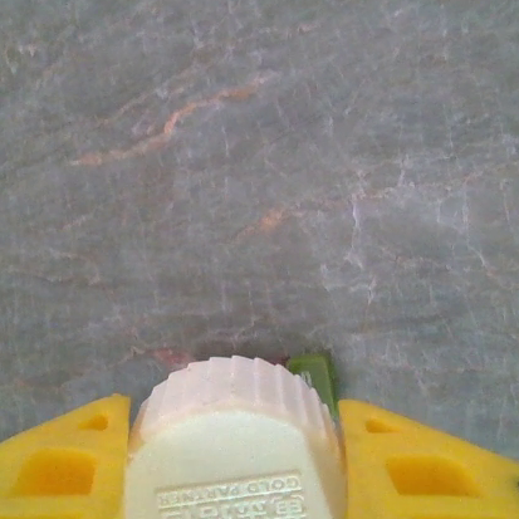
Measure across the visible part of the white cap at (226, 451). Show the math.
Physical span ≈ 3.2 cm
Endpoints: (130, 451), (341, 451)
Span in pixels = 341 - 130 = 211 px
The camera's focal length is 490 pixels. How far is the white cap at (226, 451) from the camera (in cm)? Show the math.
Distance from the camera = focal length × physical span / span in pixels = 490 × 3.2 / 211 = 7.4 cm
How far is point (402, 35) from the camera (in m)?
0.330
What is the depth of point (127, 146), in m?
0.403
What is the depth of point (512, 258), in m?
0.303
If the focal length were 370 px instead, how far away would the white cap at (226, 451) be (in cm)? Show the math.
Distance from the camera = focal length × physical span / span in pixels = 370 × 3.2 / 211 = 5.6 cm
